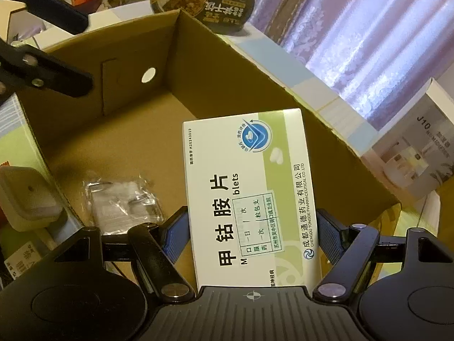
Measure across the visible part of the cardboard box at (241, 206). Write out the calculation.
Physical size ≈ 6.2 cm
Edge pixels: (189, 212), (313, 199)
Size in pixels = √((313 − 189)² + (212 − 199)²) = 125 px
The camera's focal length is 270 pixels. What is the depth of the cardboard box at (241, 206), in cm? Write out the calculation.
Distance from the camera = focal length × physical size ÷ size in pixels = 270 × 6.2 ÷ 125 = 13.4 cm
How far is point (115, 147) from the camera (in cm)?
28.6
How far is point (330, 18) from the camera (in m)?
1.244
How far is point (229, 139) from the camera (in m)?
0.136
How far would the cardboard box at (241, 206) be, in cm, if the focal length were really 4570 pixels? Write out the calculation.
Distance from the camera = focal length × physical size ÷ size in pixels = 4570 × 6.2 ÷ 125 = 226.7 cm
